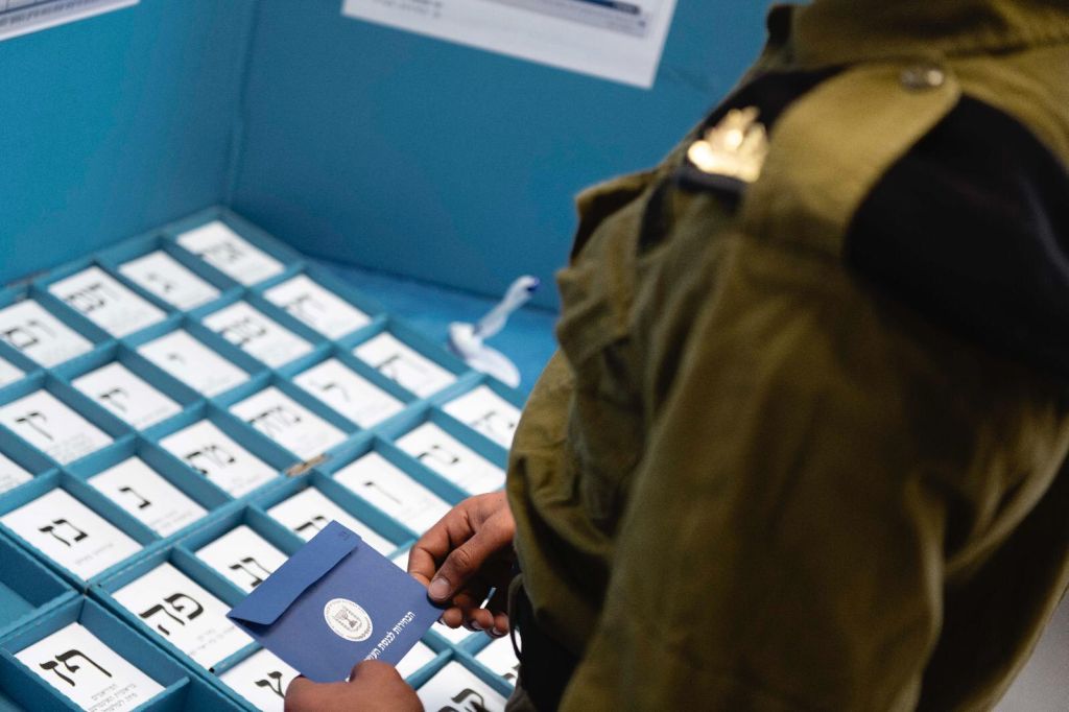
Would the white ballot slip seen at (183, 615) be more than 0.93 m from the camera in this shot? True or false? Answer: True
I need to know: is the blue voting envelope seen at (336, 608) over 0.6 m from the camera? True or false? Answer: True
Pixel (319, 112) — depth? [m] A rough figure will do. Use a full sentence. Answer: The distance from the camera to pixel (319, 112) comes out to 1.9 m.
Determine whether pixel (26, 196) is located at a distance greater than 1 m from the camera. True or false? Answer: True
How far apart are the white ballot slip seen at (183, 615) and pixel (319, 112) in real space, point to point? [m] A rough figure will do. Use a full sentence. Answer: The distance from the white ballot slip seen at (183, 615) to pixel (319, 112) is 0.6 m.
